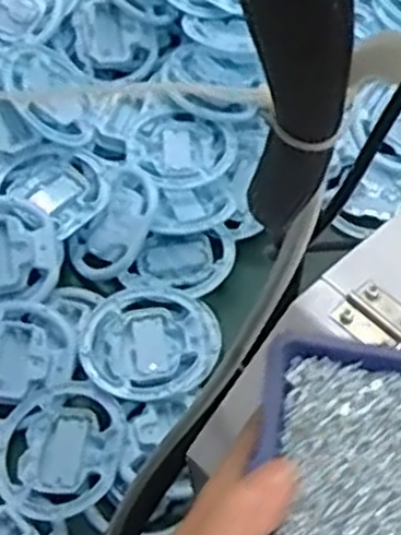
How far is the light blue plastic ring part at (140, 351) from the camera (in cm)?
72.6
